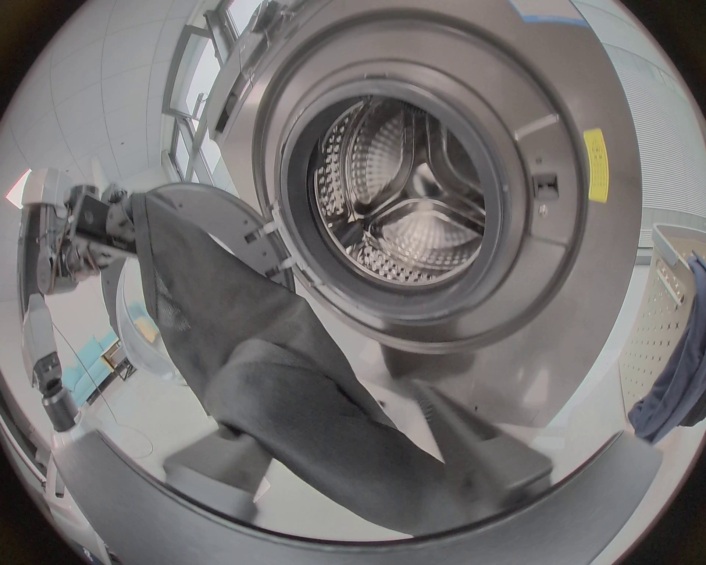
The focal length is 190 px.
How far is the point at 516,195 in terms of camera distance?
12.0cm

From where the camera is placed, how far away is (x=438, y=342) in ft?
0.880

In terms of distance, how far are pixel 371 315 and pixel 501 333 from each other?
8.22 inches

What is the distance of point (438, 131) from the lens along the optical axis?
32.1 cm

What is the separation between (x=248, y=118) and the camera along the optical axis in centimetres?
22.2

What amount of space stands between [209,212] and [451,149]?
490 mm

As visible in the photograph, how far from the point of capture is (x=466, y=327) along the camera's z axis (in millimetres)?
225

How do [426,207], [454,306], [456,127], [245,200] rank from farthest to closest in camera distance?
[426,207]
[245,200]
[454,306]
[456,127]

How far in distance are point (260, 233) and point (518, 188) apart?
0.362 meters

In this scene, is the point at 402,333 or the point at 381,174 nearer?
the point at 402,333

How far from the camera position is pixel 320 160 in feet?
0.923

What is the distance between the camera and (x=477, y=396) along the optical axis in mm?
274

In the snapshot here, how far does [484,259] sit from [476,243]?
0.313m

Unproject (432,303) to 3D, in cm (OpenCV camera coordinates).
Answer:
(10.3, 2.8, 23.8)

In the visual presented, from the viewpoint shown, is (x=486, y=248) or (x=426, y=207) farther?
(x=426, y=207)

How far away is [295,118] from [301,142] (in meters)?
0.034

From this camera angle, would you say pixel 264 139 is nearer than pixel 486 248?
No

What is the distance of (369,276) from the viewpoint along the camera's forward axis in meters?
0.371

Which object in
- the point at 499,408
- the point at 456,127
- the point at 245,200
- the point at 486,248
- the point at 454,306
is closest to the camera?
the point at 456,127

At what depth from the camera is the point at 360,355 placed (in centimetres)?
43.8

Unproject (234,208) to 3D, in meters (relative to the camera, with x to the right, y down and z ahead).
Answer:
(-0.207, -0.127, 0.287)

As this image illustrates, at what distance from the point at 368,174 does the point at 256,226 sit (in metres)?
0.344

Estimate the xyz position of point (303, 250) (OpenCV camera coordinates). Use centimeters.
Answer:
(-9.3, -5.7, 33.9)
